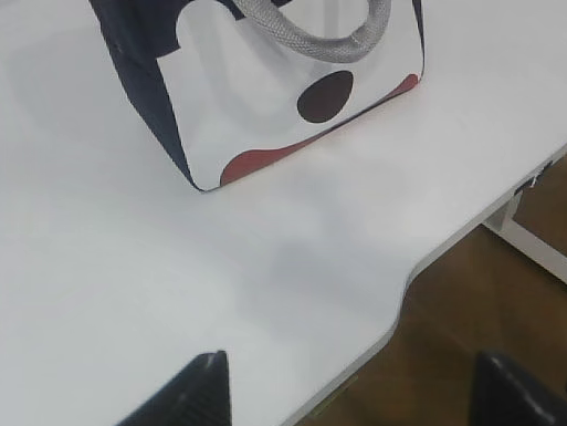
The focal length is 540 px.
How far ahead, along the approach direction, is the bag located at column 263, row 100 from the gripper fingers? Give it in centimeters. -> 28.8 cm
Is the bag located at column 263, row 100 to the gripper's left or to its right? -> left
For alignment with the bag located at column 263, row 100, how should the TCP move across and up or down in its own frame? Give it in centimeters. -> 6.0 cm left, 3.8 cm up
